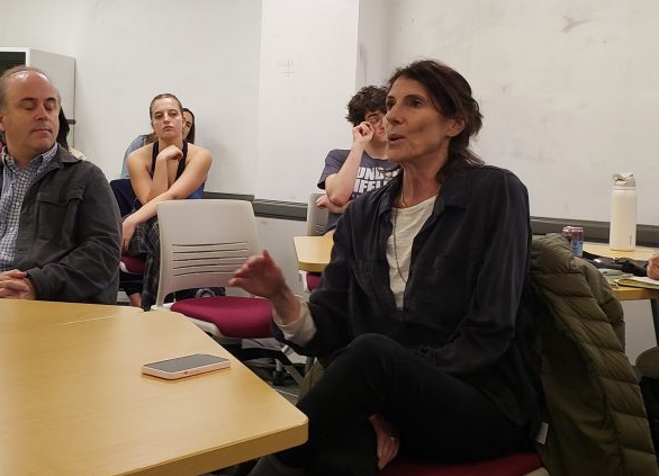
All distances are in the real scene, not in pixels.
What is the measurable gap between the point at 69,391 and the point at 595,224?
4.00 meters

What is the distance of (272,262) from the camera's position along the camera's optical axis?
1954mm

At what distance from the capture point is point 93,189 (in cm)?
277

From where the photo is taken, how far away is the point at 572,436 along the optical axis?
1.85 metres

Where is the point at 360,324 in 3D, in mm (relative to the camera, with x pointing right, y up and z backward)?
(71, -200, -2188)

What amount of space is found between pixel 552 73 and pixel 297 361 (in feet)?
6.72

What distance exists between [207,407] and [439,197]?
910mm

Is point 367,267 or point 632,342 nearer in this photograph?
point 367,267

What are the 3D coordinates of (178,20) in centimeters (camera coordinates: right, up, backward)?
(-109, 156, -684)

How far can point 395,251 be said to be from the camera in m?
2.24

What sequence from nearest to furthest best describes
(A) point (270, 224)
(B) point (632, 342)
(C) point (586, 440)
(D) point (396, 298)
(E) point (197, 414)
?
(E) point (197, 414)
(C) point (586, 440)
(D) point (396, 298)
(B) point (632, 342)
(A) point (270, 224)

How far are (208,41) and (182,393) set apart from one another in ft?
18.0

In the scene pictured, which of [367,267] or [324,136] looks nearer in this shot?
[367,267]

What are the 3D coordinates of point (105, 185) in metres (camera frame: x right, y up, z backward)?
(-0.66, 0.16, -2.79)

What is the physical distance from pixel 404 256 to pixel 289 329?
12.9 inches

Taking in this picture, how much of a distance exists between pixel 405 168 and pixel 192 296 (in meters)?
1.97

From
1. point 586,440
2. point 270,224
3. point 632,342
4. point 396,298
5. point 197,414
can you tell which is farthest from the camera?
point 270,224

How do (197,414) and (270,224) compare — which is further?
(270,224)

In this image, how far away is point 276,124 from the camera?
5910 mm

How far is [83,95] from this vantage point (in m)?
7.45

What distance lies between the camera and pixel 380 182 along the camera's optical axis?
14.1ft

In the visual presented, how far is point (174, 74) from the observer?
687cm

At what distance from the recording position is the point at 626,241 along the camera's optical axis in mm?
3489
